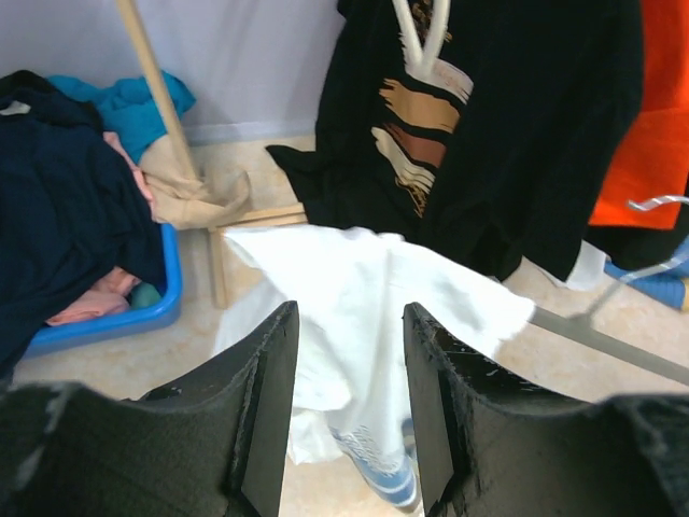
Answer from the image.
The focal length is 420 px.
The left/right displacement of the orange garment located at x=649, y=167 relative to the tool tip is 277 millimeters to the right.
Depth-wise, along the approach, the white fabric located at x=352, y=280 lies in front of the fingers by 50 millimeters.
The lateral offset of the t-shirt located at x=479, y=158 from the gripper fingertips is 139 millimeters to the right.
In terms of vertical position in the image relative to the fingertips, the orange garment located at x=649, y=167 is further up.
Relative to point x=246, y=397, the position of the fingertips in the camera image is higher.
